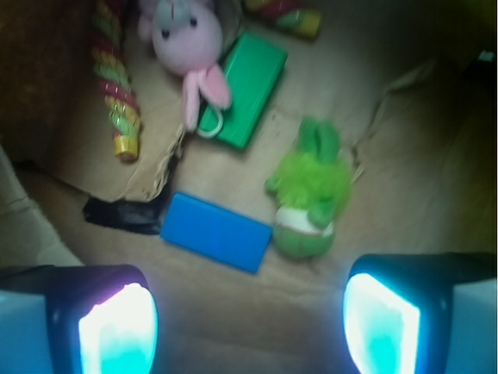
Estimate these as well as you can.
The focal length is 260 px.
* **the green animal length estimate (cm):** 7.4
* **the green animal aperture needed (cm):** 4.5
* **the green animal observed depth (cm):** 13.3
